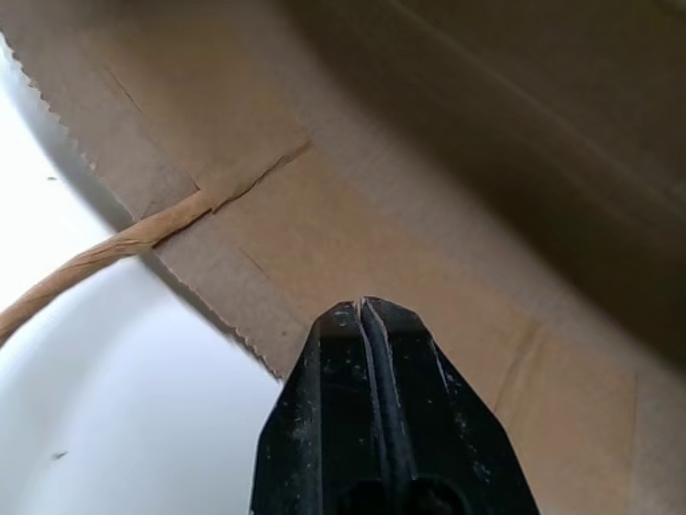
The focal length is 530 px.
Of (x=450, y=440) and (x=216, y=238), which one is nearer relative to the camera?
(x=450, y=440)

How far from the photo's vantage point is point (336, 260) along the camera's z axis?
0.122m

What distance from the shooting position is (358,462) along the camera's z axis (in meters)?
0.061

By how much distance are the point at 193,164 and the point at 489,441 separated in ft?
0.264

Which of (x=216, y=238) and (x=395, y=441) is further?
(x=216, y=238)

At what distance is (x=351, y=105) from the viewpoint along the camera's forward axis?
5.89 inches

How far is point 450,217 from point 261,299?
6.7cm

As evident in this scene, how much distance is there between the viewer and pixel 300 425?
6.4 cm

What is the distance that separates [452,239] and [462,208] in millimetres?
11

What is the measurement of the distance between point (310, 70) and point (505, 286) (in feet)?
0.259

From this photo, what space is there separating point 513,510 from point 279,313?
0.195ft

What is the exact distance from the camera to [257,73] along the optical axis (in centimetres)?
13.8

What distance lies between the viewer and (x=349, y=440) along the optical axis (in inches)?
2.48

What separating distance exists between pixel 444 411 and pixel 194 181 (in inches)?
2.81

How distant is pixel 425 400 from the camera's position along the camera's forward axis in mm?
67

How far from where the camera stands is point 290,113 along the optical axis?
14.2cm

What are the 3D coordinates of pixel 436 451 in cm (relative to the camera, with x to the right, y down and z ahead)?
(1.1, 2.2, 6.2)

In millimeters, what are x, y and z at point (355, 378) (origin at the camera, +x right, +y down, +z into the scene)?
(2, 16, 71)

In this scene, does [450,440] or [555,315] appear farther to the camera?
[555,315]

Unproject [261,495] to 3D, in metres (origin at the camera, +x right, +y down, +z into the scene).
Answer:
(-0.009, 0.027, 0.059)

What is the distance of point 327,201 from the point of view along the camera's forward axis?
0.438 feet
